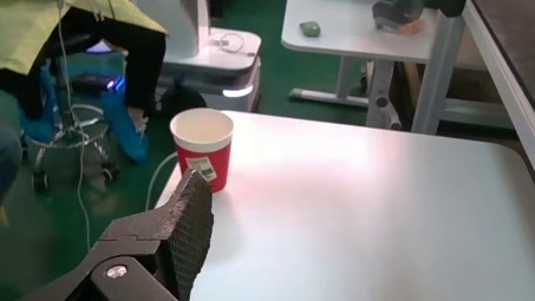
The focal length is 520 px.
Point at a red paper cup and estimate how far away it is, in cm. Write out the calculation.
Location: (200, 142)
Endpoints: (175, 145), (231, 153)
Span in pixels = sqrt((231 - 175)^2 + (153 - 145)^2) = 57 px
Physical span ≈ 7.8 cm
Depth = focal length * physical span / span in pixels = 520 * 7.8 / 57 = 71.2 cm
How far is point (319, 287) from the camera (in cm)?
65.4
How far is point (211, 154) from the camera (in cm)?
73.0
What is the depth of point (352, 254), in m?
0.70
